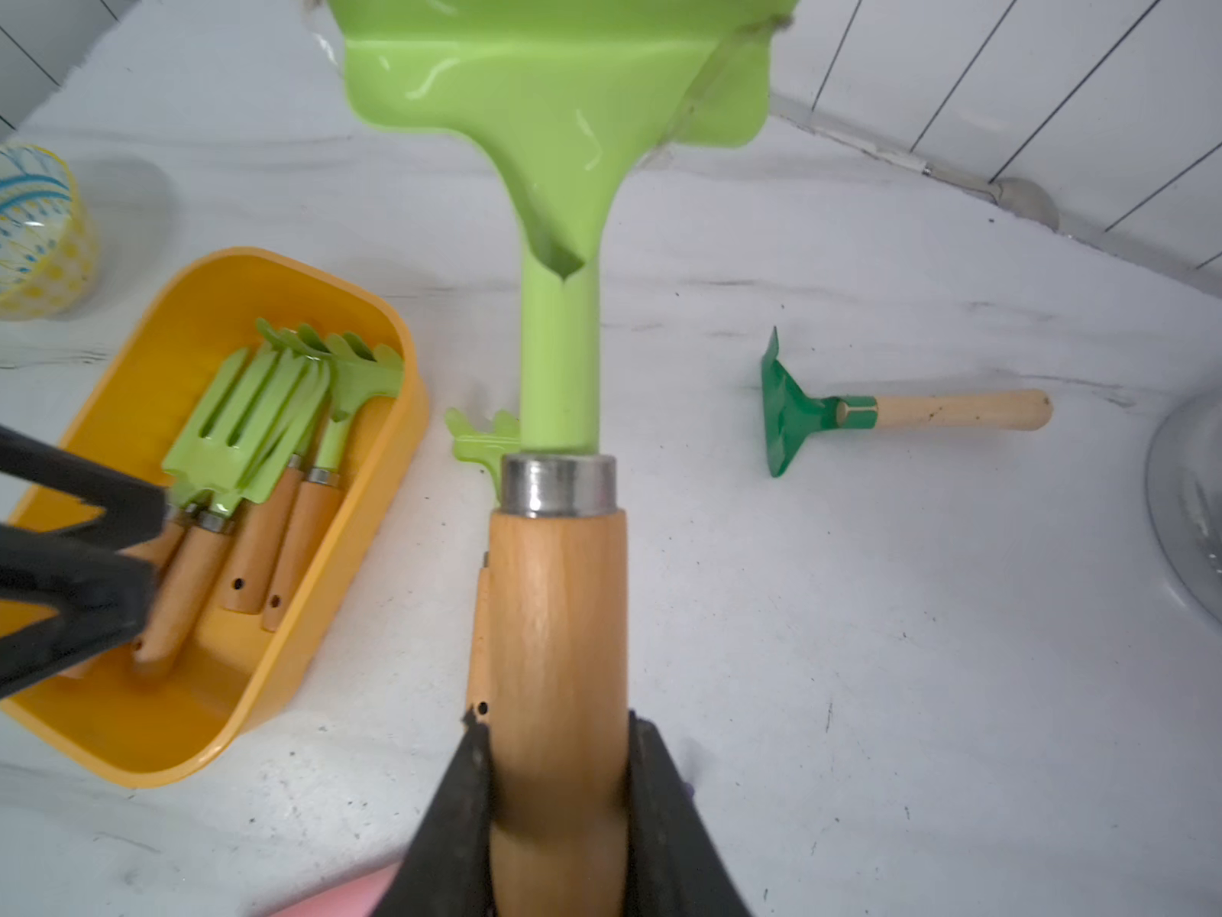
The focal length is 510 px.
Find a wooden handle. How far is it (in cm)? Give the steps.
Pixel: (559, 562)
Edges: (490, 715), (627, 714)
Span in the image = sqrt((627 - 490)^2 + (715 - 714)^2) = 137 px
Physical span ≈ 2.1 cm
Depth = focal length * physical span / span in the image = 510 * 2.1 / 137 = 7.8 cm
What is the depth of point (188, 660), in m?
0.29
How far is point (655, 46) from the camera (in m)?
0.08
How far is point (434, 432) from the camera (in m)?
0.32
